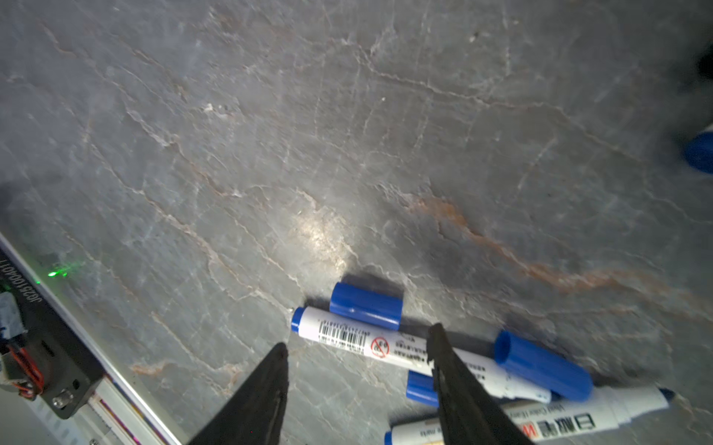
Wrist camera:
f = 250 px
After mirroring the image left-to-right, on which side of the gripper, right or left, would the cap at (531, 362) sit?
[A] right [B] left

B

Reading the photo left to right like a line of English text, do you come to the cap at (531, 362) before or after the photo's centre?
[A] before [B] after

B

